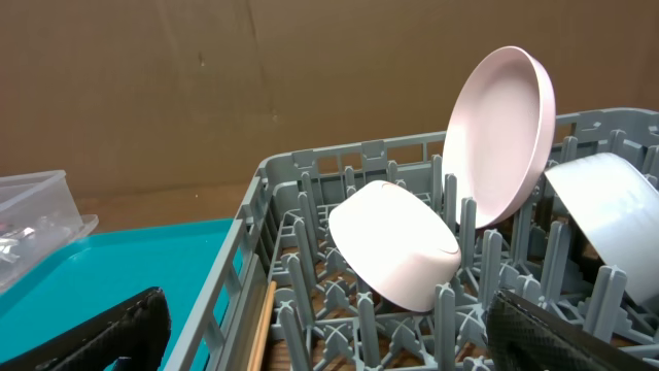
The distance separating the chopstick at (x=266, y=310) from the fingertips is 23.7 cm.
